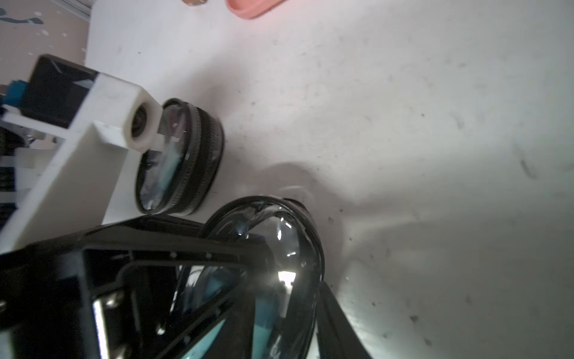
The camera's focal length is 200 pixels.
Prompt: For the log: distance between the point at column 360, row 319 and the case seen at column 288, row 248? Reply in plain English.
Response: That's roughly 5.6 cm.

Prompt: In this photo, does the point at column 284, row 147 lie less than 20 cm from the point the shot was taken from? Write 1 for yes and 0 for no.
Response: 1

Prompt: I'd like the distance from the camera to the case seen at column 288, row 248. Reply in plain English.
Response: Somewhere near 10.9 cm.

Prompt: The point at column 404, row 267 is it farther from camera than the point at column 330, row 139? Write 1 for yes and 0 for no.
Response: 0

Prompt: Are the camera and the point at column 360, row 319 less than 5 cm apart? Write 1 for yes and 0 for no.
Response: 0

